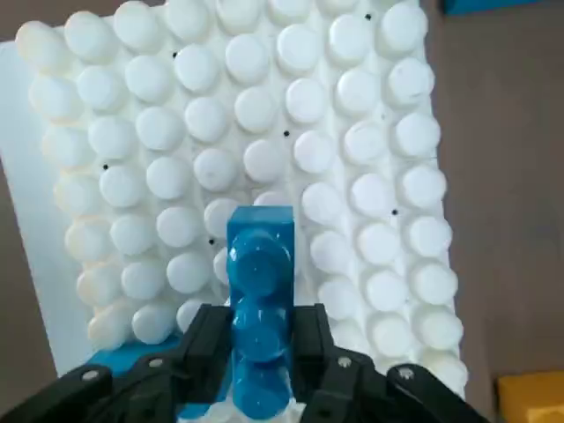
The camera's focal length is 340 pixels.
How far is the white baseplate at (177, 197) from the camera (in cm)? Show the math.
Physical size ~ 29.5 cm
Edge pixels: (13, 197), (441, 197)
Size in pixels = 441 - 13 = 428 px
Depth = focal length * physical size / size in pixels = 340 * 29.5 / 428 = 23.4 cm
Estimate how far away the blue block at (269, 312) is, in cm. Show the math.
Physical size ~ 2.2 cm
Edge pixels: (233, 312), (290, 312)
Size in pixels = 290 - 233 = 57 px
Depth = focal length * physical size / size in pixels = 340 * 2.2 / 57 = 13.1 cm
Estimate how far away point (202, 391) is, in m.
0.107
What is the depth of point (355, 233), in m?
0.222
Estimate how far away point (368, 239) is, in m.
0.215
